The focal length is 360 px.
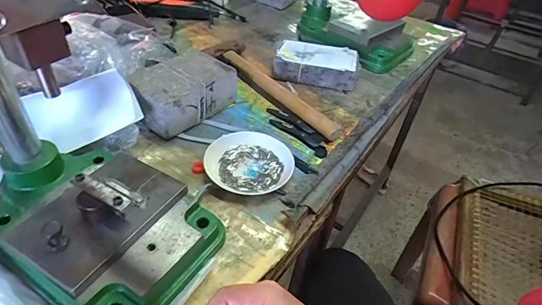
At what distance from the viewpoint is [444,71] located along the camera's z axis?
172.2 cm

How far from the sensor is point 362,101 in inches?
25.52

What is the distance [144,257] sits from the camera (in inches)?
13.57

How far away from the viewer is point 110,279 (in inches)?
12.63

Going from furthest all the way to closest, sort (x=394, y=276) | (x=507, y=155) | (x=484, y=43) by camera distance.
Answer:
(x=484, y=43)
(x=507, y=155)
(x=394, y=276)

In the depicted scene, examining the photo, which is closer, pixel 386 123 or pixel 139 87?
pixel 139 87

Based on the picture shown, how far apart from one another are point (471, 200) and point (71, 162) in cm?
63.9

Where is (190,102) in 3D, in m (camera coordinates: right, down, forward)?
(-0.116, -0.071, 0.526)

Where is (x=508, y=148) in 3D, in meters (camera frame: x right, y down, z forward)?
(0.886, -0.014, 1.368)

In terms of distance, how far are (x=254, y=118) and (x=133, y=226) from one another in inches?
11.03

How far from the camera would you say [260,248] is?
0.405 metres

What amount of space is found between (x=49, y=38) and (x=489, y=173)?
1388mm

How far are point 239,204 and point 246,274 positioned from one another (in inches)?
3.85

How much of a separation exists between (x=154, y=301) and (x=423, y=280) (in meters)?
0.432

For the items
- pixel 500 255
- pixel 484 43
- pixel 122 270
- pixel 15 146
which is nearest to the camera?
pixel 122 270

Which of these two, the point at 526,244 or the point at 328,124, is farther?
the point at 526,244

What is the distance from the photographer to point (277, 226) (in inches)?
16.85

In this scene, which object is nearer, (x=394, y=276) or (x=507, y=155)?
(x=394, y=276)

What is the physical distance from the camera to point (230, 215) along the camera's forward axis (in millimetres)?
437

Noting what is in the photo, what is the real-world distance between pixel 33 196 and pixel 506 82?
1728 mm

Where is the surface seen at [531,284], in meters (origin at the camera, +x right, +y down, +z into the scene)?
(0.421, 0.214, 0.587)

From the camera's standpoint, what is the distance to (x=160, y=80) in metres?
0.529

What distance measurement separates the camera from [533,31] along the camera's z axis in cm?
178.6
